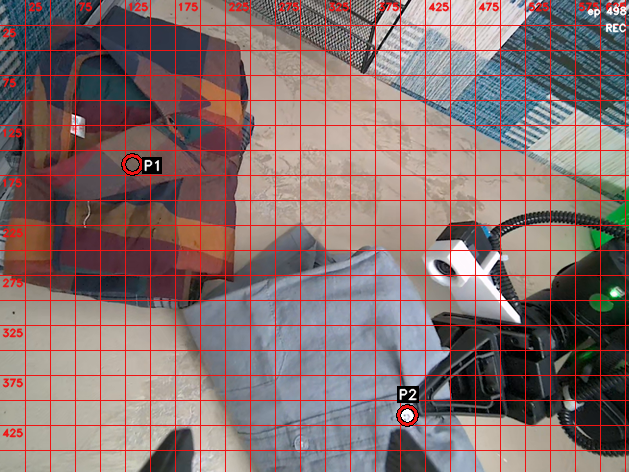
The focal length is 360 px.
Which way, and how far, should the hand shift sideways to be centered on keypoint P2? 9.5 centimeters to the right
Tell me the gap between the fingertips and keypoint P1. approximately 30.7 centimeters
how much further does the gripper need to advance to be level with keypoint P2 approximately 13.4 centimeters
